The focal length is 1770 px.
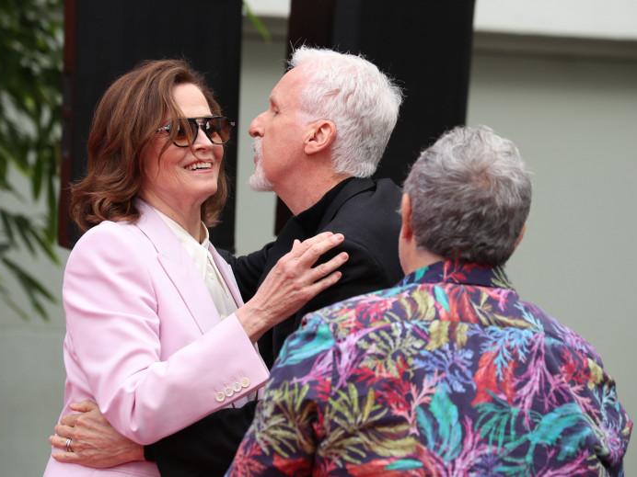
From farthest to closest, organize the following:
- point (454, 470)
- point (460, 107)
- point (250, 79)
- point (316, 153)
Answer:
point (250, 79), point (460, 107), point (316, 153), point (454, 470)

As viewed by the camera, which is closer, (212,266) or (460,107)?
(212,266)

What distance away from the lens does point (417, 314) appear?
2.73m

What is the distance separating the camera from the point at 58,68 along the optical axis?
8.48m

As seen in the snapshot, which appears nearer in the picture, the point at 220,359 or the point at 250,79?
the point at 220,359

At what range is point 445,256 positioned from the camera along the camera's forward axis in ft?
9.39

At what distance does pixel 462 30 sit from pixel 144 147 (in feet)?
4.89

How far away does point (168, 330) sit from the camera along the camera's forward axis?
12.0ft

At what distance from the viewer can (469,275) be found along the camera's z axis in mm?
2830

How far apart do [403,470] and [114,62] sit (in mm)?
2677

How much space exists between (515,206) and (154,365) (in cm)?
93

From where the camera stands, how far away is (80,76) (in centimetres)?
507

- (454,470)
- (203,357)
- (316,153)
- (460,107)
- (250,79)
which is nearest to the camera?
(454,470)

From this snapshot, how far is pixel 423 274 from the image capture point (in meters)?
2.86

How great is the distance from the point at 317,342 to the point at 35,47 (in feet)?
19.4

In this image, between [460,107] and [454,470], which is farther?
[460,107]

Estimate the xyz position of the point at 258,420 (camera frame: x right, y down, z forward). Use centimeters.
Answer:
(-9, 29, 278)

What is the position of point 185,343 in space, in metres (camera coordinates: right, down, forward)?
(-0.28, 0.22, 3.68)

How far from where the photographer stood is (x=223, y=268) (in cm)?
443

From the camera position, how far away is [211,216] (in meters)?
4.77

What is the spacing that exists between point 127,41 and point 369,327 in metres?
2.56

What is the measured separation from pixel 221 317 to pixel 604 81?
509 centimetres

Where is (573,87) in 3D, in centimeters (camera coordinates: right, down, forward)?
(127, -76, 885)
